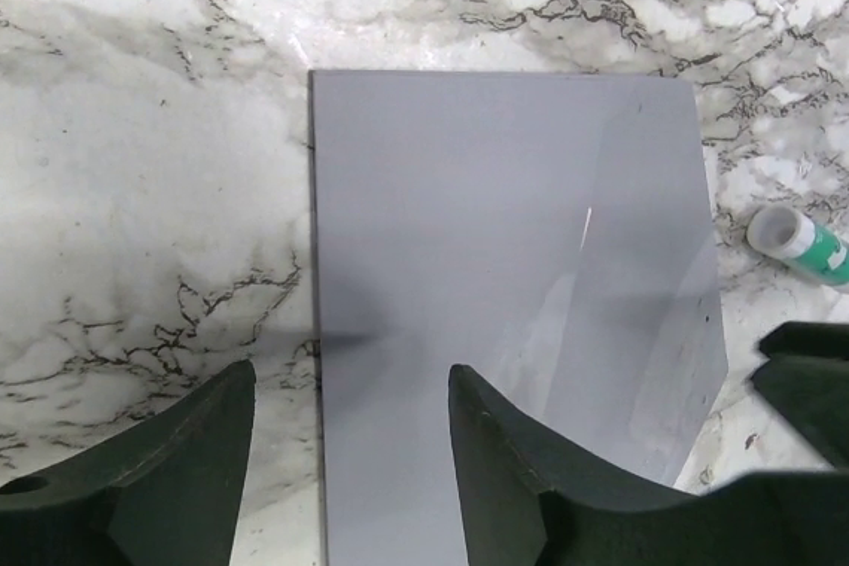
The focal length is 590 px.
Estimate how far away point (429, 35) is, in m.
0.147
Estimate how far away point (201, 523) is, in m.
0.103
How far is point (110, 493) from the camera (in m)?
0.070
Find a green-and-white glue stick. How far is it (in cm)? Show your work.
Position in the image: (781, 233)
Edge pixels: (794, 267), (816, 223)
Span in the image = √((816 − 794)² + (267 − 223)²) = 49 px
True span ≈ 1.9 cm
Depth = focal length × true span ÷ span in the image = 590 × 1.9 ÷ 49 = 22.9 cm
